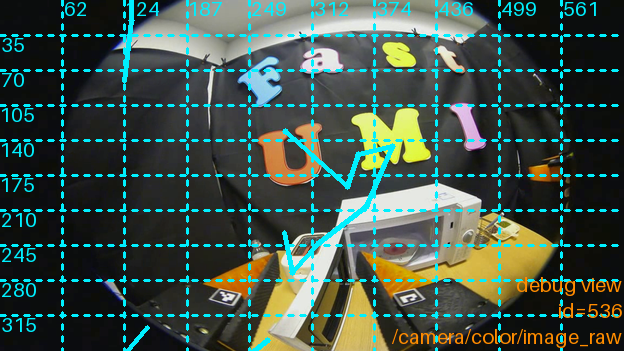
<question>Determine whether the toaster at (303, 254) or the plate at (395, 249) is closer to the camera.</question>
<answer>the toaster</answer>
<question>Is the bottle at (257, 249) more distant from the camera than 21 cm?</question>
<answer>yes</answer>
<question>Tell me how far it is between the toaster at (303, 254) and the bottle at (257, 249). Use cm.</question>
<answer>~13.3 cm</answer>
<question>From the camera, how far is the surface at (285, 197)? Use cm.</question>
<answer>~74.6 cm</answer>
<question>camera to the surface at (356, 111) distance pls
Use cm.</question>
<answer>~71.1 cm</answer>
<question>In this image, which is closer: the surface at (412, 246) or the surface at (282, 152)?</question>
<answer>the surface at (412, 246)</answer>
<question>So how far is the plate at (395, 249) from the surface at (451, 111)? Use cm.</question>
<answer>~78.0 cm</answer>
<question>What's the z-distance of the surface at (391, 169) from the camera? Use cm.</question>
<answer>~69.3 cm</answer>
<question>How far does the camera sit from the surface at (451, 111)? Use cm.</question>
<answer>~59.7 cm</answer>
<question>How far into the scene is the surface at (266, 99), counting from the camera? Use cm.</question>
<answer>~76.1 cm</answer>
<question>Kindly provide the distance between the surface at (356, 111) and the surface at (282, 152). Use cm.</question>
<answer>~39.3 cm</answer>
